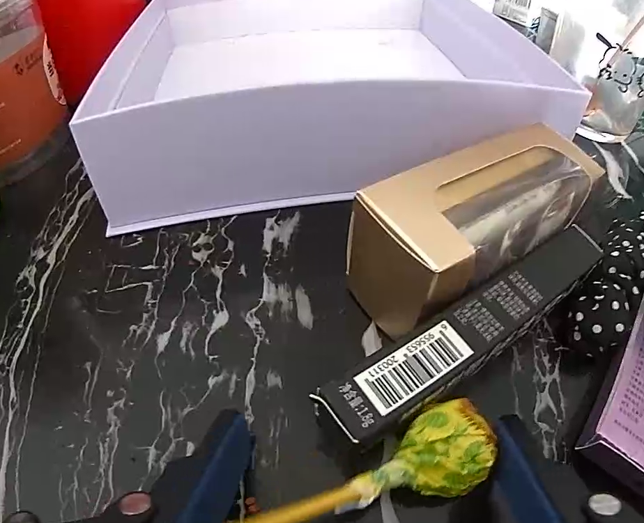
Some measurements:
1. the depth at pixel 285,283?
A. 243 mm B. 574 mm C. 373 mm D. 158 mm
D
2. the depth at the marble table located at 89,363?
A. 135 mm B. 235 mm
A
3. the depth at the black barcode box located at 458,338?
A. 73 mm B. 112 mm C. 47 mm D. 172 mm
B
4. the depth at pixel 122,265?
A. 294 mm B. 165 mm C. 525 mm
B
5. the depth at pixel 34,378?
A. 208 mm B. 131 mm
B
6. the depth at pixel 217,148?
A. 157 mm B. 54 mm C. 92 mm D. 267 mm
A
